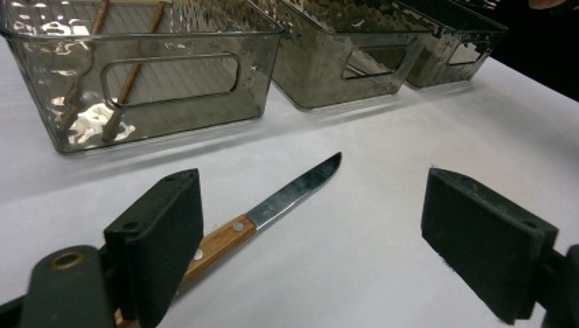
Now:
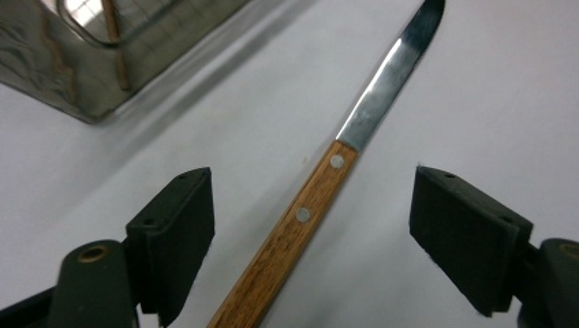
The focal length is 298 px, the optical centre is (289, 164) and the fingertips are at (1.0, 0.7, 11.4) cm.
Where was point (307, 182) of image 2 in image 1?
[211, 234]
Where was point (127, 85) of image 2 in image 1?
[108, 138]
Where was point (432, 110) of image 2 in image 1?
[319, 220]
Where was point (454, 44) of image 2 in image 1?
[342, 187]
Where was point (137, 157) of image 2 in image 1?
[82, 185]
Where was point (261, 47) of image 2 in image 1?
[213, 151]
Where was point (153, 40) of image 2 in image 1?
[141, 120]
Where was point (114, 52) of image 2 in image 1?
[113, 110]
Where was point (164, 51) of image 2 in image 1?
[147, 128]
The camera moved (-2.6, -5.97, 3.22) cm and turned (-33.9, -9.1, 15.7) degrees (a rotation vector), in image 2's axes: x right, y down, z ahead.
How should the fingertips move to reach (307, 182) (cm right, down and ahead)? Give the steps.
In image 1: (211, 234)
Lens distortion: small
Corrected for the turn = (211, 234) rotated by (33.9, 9.1, -15.7) degrees = (256, 67)
Shift in y = 67 − 182 = -115 px
Pixels from centre = 67 − 164 = -97 px
Depth = (focal length × move down − pixels from centre × move ahead) ÷ shift = (298 × (-5.97) − (-97) × 3.22) ÷ (-115) = (-1779.06 − (-312.34)) ÷ (-115) = -1466.72 ÷ (-115) = 12.8 cm
Right of the camera = (x − centre x) × depth ÷ focal length = (307 − 289) × 12.8 ÷ 298 = 0.8 cm
Down from the camera = (y − centre y) × depth ÷ focal length = (182 − 164) × 12.8 ÷ 298 = 0.8 cm
From the fingertips = (right, down, depth) − fingertips = (0.8, 0.8, 12.8) − (1.0, 0.7, 11.4) = (-0.2, 0.1, 1.4) cm
Between the fingers? maybe
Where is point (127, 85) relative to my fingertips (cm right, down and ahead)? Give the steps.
In image 1: (108, 138)
Lens distortion: small
Corrected for the turn = (108, 138) rotated by (33.9, 9.1, -15.7) degrees = (114, -4)
Shift in y = -4 − 85 = -89 px
Pixels from centre = -4 − 164 = -168 px
Depth = (focal length × move down − pixels from centre × move ahead) ÷ shift = (298 × (-5.97) − (-168) × 3.22) ÷ (-89) = (-1779.06 − (-540.96)) ÷ (-89) = -1238.1 ÷ (-89) = 13.9 cm
Right of the camera = (x − centre x) × depth ÷ focal length = (127 − 289) × 13.9 ÷ 298 = -7.6 cm
Down from the camera = (y − centre y) × depth ÷ focal length = (85 − 164) × 13.9 ÷ 298 = -3.7 cm
From the fingertips = (right, down, depth) − fingertips = (-7.6, -3.7, 13.9) − (1.0, 0.7, 11.4) = (-8.6, -4.4, 2.5) cm
Between the fingers? no
